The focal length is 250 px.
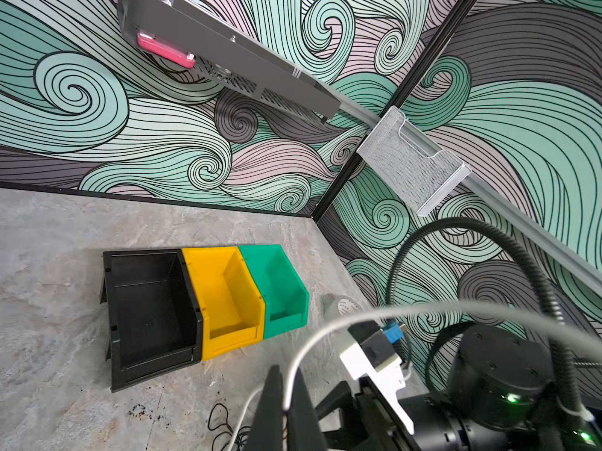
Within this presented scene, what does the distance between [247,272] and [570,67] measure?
0.771m

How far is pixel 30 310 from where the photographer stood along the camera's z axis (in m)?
0.332

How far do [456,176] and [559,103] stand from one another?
8.68 inches

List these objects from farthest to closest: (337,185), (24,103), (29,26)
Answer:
(337,185), (24,103), (29,26)

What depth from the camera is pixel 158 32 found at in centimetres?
32.0

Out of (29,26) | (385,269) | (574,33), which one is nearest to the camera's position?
(29,26)

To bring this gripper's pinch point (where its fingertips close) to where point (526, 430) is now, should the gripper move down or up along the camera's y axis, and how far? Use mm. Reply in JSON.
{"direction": "down", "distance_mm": 108}

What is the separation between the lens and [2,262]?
0.351 meters

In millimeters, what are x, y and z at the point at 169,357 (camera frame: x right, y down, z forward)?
(-194, 181, 353)

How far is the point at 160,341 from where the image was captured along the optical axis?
39.5 cm

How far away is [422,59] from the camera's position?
77.3cm

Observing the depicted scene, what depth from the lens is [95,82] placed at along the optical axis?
443 millimetres

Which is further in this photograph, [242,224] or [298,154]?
[298,154]

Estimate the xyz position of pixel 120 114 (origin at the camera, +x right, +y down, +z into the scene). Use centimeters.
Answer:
(-37.0, -21.1, 49.5)

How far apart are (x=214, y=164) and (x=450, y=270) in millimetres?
696

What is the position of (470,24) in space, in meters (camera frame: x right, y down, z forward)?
(0.434, -0.485, 0.705)

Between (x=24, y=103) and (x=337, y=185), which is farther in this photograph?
(x=337, y=185)

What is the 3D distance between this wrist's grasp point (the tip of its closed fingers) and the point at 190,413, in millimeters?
369

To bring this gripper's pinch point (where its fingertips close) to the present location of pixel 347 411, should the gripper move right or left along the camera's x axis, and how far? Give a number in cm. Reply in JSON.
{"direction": "right", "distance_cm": 5.8}

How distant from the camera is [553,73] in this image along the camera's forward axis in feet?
1.946

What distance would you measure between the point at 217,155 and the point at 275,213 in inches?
12.89

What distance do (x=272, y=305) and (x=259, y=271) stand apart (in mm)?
91

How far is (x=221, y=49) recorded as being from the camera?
368 millimetres

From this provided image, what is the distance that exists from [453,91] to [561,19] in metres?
0.204

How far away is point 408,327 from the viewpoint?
2.573 ft

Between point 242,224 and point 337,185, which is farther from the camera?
point 337,185

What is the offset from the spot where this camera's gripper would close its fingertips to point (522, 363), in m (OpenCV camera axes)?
(0.184, 0.050, 0.122)
